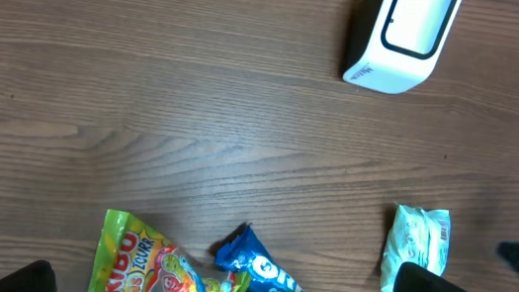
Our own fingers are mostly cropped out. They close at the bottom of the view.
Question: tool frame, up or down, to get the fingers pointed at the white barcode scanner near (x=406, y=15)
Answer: up

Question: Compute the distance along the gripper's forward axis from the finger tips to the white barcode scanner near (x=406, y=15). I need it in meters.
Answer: roughly 0.316m

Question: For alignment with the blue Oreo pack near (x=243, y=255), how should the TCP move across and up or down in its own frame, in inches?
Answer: right by 1.0in, down by 6.6in

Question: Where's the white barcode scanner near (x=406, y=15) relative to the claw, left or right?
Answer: right

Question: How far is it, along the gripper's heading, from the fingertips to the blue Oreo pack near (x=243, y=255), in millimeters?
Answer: roughly 200mm

